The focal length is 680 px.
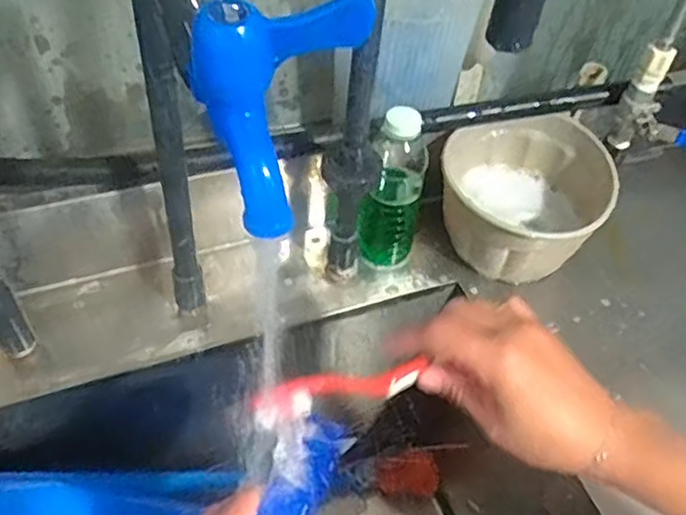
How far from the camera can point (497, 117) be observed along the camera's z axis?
68.8 centimetres

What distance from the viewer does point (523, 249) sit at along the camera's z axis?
0.627 m

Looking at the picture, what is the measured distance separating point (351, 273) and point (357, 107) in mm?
209

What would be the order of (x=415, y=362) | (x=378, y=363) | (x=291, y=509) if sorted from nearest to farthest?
1. (x=291, y=509)
2. (x=415, y=362)
3. (x=378, y=363)

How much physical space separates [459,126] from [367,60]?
0.681 ft

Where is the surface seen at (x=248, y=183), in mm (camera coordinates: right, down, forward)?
(-37, -29, 270)

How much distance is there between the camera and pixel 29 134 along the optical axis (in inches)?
27.51

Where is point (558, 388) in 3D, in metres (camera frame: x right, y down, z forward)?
(0.120, 0.073, 0.374)

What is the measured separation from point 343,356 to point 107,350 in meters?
0.223

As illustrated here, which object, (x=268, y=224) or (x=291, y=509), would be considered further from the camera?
(x=291, y=509)

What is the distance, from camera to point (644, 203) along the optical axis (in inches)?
31.77

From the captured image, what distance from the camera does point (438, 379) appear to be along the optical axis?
40.2 cm

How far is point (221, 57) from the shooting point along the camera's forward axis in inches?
9.80

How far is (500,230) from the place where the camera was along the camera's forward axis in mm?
618

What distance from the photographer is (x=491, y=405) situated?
1.239ft

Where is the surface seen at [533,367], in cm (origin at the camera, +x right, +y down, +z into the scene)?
(10.6, 6.1, 37.5)

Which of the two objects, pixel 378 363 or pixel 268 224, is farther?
pixel 378 363

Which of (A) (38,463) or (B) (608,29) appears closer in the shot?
(A) (38,463)

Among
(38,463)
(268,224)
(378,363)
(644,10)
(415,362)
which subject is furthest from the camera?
(644,10)

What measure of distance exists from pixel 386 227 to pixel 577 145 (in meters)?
0.222

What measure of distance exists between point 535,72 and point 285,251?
38.3 centimetres

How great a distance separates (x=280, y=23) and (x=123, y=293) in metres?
0.470

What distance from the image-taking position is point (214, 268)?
680 mm
